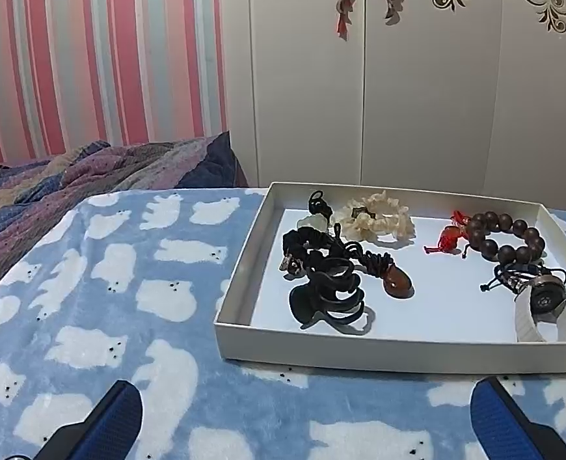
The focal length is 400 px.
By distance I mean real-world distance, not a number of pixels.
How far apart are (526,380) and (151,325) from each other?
29.5 centimetres

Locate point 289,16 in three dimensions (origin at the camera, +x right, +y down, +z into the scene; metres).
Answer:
(0.010, -0.599, 1.015)

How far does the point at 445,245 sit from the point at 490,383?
1.038 feet

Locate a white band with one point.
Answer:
[545,312]

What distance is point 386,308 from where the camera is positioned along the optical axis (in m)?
0.318

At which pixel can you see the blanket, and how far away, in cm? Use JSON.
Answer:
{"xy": [239, 443], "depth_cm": 21.5}

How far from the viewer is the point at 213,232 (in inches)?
16.90

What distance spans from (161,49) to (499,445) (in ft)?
6.279

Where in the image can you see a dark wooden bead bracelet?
[509,237]

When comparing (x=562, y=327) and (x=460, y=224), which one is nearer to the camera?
(x=562, y=327)

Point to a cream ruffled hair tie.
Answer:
(376, 221)

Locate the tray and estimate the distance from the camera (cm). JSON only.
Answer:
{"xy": [425, 358], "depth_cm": 24.4}

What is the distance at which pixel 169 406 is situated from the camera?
238mm

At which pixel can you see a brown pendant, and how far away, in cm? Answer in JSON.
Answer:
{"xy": [399, 282], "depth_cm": 33.2}

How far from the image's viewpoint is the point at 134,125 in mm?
1849

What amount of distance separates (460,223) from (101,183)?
1.116 meters

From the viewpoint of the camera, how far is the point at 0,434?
0.204 m

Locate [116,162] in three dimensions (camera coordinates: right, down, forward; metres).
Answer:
(-0.594, -0.248, 1.339)

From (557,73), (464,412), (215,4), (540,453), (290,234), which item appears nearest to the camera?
(540,453)

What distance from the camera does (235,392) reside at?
0.822ft

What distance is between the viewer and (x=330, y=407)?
237 millimetres

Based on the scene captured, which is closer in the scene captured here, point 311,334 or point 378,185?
point 311,334

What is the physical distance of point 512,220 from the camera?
418 millimetres
